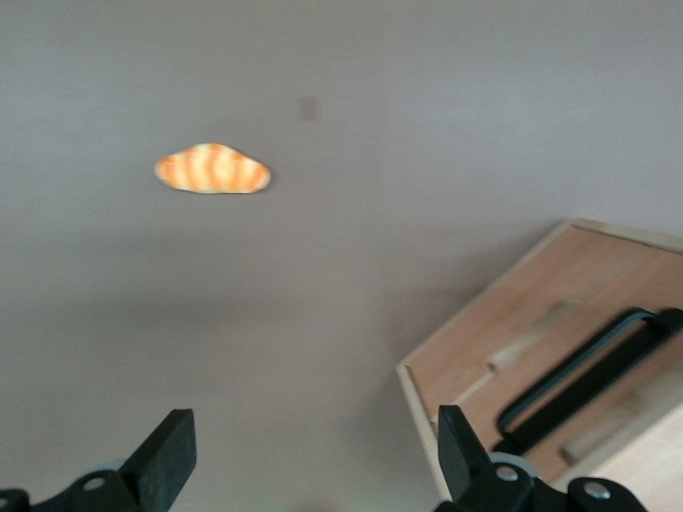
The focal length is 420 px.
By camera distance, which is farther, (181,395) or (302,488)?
(302,488)

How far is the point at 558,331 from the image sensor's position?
419 mm

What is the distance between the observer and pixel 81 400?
24.38 inches

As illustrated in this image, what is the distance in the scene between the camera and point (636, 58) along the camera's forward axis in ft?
1.787

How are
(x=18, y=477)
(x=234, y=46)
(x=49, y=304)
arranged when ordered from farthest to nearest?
1. (x=18, y=477)
2. (x=49, y=304)
3. (x=234, y=46)

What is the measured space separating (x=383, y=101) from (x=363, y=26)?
0.094 meters

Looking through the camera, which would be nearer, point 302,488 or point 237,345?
point 237,345

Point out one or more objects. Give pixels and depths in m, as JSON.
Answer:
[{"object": "roll", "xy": [212, 170], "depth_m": 0.537}, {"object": "top drawer", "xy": [512, 348], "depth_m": 0.451}]

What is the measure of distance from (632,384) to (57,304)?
68.6cm

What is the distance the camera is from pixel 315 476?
0.670 metres

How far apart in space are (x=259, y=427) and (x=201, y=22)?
1.877ft

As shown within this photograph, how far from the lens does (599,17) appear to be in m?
0.530

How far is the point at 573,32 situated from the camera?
53.3 centimetres

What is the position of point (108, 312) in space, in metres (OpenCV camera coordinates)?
(-0.338, 0.072, 0.589)

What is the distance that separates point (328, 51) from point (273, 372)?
45.3cm

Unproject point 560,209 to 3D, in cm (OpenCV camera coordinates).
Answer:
(30.8, -7.4, 58.7)

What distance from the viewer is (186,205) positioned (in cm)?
56.0

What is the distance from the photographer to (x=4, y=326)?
58.8 centimetres
